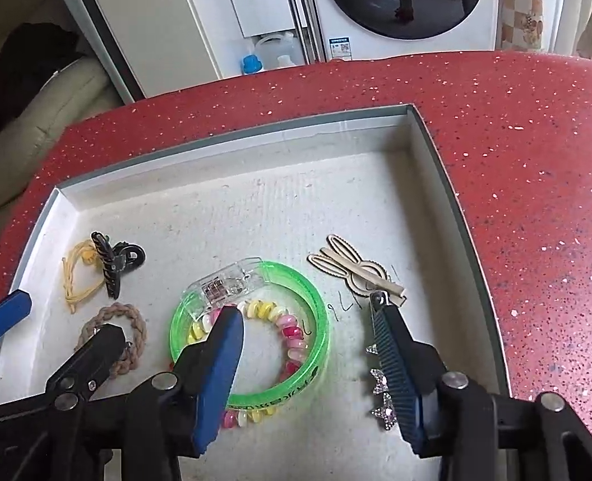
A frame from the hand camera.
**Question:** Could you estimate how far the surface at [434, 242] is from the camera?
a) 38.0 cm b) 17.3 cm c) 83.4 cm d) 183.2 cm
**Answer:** b) 17.3 cm

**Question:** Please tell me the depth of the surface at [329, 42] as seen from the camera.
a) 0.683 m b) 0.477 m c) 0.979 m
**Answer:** c) 0.979 m

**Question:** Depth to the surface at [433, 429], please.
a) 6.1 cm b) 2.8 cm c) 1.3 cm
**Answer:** a) 6.1 cm

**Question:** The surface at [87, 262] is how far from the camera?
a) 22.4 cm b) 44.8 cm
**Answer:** a) 22.4 cm

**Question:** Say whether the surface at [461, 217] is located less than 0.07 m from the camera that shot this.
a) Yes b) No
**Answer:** b) No

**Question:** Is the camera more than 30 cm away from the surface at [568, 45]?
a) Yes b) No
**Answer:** a) Yes

